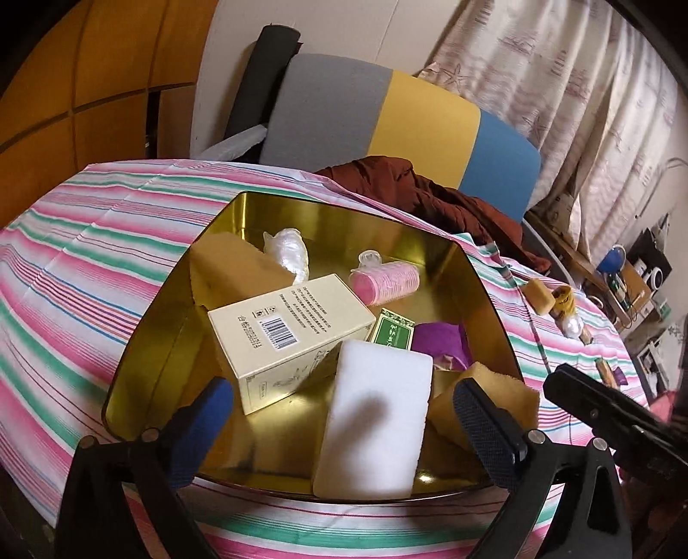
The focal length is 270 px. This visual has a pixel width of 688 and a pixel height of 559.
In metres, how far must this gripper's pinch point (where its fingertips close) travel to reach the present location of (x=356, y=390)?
0.018

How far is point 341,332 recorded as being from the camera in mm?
157

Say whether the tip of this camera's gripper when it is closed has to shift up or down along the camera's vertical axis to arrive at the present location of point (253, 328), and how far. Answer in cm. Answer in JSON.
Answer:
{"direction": "up", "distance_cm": 2.0}

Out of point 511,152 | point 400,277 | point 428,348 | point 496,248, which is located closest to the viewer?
point 428,348

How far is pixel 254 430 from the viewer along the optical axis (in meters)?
0.152

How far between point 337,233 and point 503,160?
3.199 feet

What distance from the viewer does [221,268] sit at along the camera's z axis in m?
0.176

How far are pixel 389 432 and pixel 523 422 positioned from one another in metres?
0.094

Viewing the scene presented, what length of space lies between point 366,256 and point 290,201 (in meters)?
0.107

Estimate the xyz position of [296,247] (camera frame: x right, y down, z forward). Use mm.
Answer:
(-43, -52, 246)

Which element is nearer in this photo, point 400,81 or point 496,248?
point 496,248

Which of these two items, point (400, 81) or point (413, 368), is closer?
point (413, 368)

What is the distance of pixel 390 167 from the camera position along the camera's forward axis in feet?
1.777

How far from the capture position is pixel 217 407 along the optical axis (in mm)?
91

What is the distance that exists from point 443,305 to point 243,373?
0.808ft

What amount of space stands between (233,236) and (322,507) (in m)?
0.212

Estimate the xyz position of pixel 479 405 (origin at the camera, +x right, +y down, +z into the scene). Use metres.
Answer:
(0.051, 0.039, 0.084)

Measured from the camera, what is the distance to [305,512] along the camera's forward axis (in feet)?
0.409

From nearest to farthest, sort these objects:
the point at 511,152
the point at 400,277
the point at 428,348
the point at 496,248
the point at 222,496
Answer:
the point at 222,496
the point at 428,348
the point at 400,277
the point at 496,248
the point at 511,152

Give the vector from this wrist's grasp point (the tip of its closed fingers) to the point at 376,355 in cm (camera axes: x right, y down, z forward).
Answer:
(2.0, -0.4, 1.9)

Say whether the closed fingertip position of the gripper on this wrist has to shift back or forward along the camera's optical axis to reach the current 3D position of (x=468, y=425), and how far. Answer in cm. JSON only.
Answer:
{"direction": "back", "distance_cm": 4.1}

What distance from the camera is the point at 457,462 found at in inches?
6.51

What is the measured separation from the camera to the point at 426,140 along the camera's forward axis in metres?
0.800

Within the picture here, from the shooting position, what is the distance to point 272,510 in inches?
4.74

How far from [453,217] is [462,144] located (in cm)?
51.1

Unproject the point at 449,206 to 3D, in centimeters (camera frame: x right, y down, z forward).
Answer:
(24.7, -21.9, 54.7)
